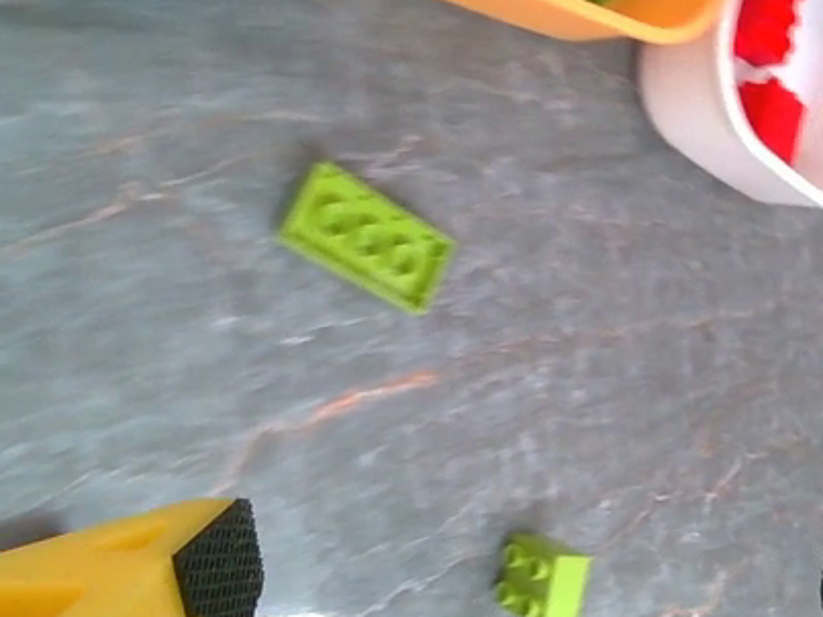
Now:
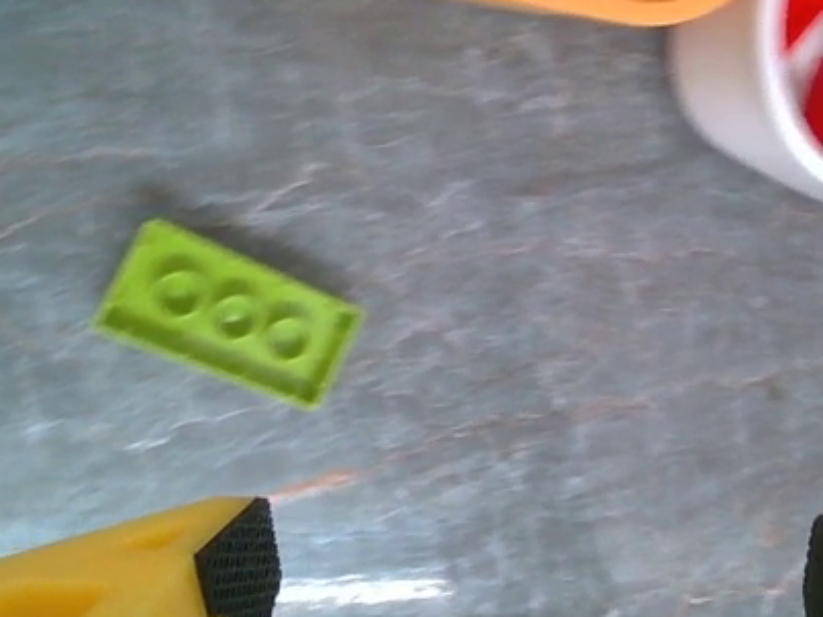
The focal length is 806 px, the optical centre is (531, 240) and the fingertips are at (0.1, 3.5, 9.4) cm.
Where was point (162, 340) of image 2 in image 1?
[322, 253]
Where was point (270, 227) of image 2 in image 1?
[384, 180]
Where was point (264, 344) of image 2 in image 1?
[387, 263]
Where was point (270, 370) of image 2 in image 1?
[390, 284]
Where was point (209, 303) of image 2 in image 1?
[351, 229]
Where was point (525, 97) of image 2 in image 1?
[547, 99]
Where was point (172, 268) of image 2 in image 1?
[328, 201]
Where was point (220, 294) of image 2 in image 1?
[358, 223]
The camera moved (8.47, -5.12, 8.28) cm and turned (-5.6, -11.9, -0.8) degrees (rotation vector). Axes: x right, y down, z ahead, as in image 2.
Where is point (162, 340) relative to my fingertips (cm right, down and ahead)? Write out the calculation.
Same point in image 1: (322, 253)
Lens distortion: small
With the camera's turn undone = (322, 253) rotated by (5.6, 11.9, 0.8) degrees = (494, 173)
Disparity in x = 494 − 162 = 332 px
Pixels from centre = 494 − 531 = -37 px
Depth = (focal length × move right − pixels from centre × move ahead) ÷ disparity = (806 × 8.47 − (-37) × 8.28) ÷ 332 = (6826.82 − (-306.36)) ÷ 332 = 7133.18 ÷ 332 = 21.5 cm
Right of the camera = (x − centre x) × depth ÷ focal length = (162 − 531) × 21.5 ÷ 806 = -9.8 cm
Down from the camera = (y − centre y) × depth ÷ focal length = (340 − 240) × 21.5 ÷ 806 = 2.7 cm
Offset = (right, down, depth) − fingertips = (-9.8, 2.7, 21.5) − (0.1, 3.5, 9.4) = (-9.9, -0.8, 12.1) cm
Between the fingers? no
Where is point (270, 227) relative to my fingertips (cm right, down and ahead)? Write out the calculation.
Same point in image 1: (384, 180)
Lens distortion: small
With the camera's turn undone = (384, 180) rotated by (5.6, 11.9, 0.8) degrees = (554, 100)
Disparity in x = 554 − 270 = 284 px
Pixels from centre = 554 − 531 = 23 px
Depth = (focal length × move right − pixels from centre × move ahead) ÷ disparity = (806 × 8.47 − 23 × 8.28) ÷ 284 = (6826.82 − 190.44) ÷ 284 = 6636.38 ÷ 284 = 23.4 cm
Right of the camera = (x − centre x) × depth ÷ focal length = (270 − 531) × 23.4 ÷ 806 = -7.6 cm
Down from the camera = (y − centre y) × depth ÷ focal length = (227 − 240) × 23.4 ÷ 806 = -0.4 cm
Offset = (right, down, depth) − fingertips = (-7.6, -0.4, 23.4) − (0.1, 3.5, 9.4) = (-7.7, -3.9, 14.0) cm
Between the fingers? no
